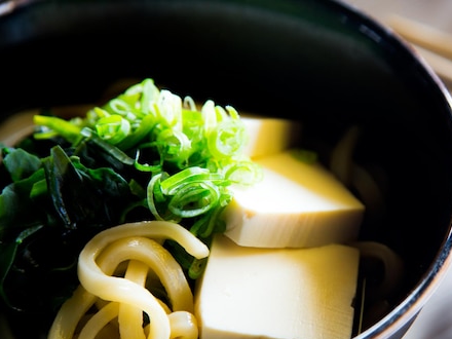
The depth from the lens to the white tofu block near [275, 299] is 26 cm.
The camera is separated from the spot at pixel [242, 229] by 26 cm.
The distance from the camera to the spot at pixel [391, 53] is 28 cm.
